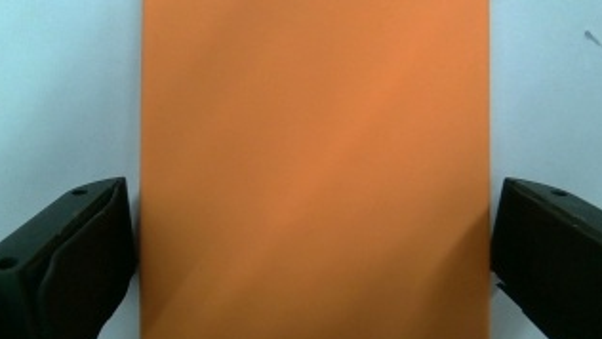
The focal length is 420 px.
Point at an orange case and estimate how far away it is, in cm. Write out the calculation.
Position in the image: (315, 183)
Edge pixels: (141, 198), (486, 198)
Span in pixels = 486 − 141 = 345 px
Actual span ≈ 6.9 cm
Depth = focal length × actual span / span in pixels = 420 × 6.9 / 345 = 8.4 cm
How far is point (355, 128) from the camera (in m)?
0.08
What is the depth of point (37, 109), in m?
0.10
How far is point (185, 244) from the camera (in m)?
0.08
